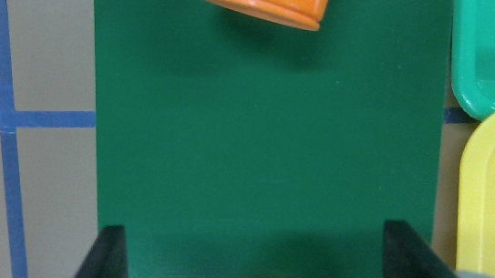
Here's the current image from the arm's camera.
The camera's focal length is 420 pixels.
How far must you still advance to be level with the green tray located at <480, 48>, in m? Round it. About 0.09m
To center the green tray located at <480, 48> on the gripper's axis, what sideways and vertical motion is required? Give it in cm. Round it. Right: 14cm; up: 7cm
